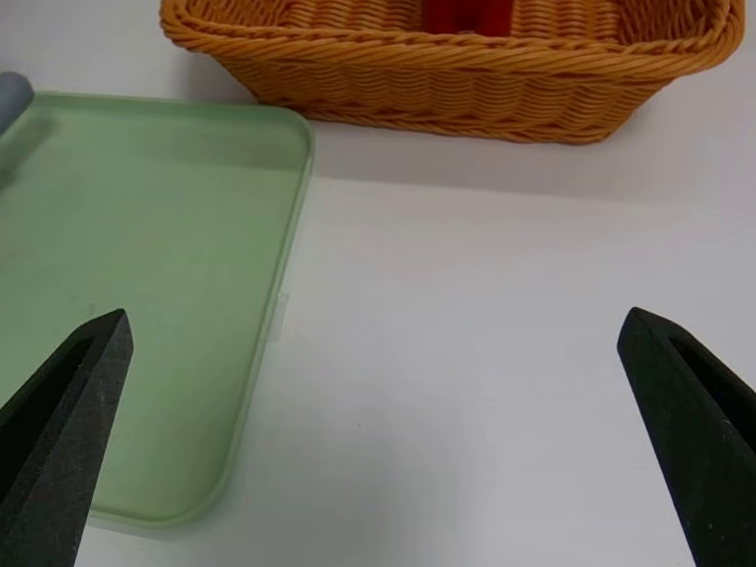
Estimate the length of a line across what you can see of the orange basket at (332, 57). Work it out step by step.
Real size ≈ 24.5 cm
Edge pixels: (229, 70), (701, 70)
Size in pixels = 701 - 229 = 472 px
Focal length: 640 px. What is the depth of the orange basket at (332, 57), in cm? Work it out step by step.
Depth = focal length * real size / size in pixels = 640 * 24.5 / 472 = 33.2 cm
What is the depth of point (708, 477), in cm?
8.6
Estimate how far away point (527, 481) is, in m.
0.299
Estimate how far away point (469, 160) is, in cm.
39.0
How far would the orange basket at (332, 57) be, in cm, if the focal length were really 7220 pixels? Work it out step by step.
Depth = focal length * real size / size in pixels = 7220 * 24.5 / 472 = 374.8 cm
